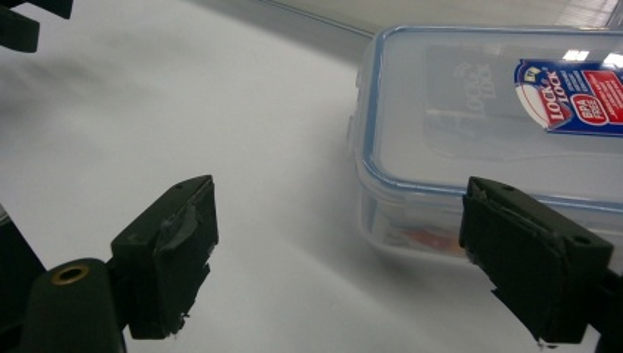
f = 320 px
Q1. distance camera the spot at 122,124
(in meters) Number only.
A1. 0.261

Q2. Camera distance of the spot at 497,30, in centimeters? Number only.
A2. 18.1

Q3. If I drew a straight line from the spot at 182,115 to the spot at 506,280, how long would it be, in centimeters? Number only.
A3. 25.3

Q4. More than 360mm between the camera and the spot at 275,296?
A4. no

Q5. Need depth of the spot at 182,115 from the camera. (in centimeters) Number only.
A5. 26.3

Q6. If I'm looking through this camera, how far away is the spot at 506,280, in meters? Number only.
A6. 0.076

